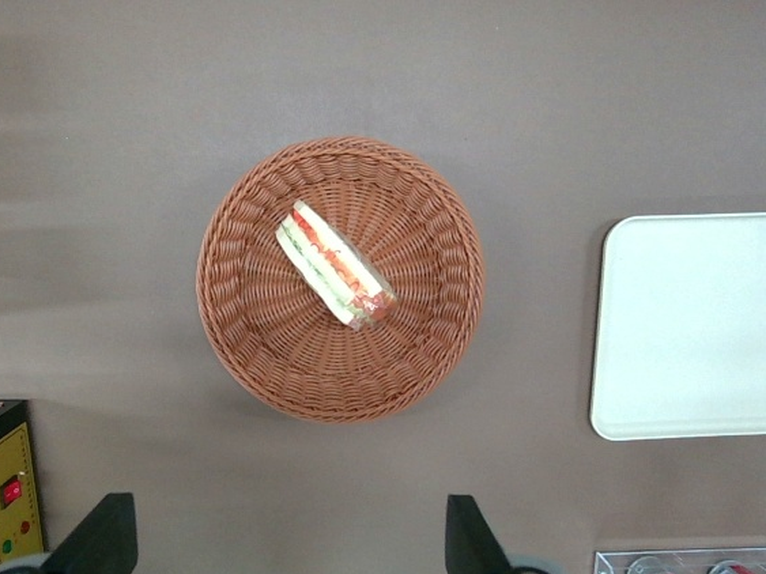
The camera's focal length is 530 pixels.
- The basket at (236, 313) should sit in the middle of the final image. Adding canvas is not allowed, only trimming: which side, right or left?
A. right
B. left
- A.
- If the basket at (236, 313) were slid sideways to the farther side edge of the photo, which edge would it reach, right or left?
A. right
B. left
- A.
